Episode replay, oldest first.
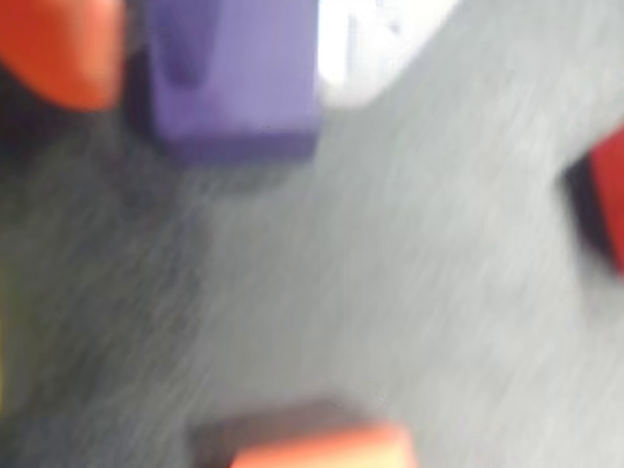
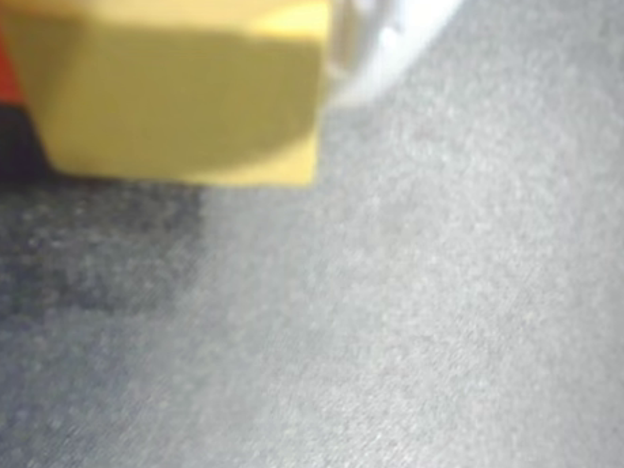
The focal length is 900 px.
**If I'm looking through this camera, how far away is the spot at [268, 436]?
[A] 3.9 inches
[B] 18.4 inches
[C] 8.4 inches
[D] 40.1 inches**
[A] 3.9 inches

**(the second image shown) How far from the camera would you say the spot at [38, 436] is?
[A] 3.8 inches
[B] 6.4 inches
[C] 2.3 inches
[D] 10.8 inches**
[A] 3.8 inches

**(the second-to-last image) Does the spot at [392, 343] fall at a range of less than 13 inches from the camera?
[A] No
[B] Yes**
[B] Yes

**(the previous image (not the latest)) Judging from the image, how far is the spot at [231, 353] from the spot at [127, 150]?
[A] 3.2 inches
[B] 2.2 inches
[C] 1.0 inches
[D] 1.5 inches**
[D] 1.5 inches

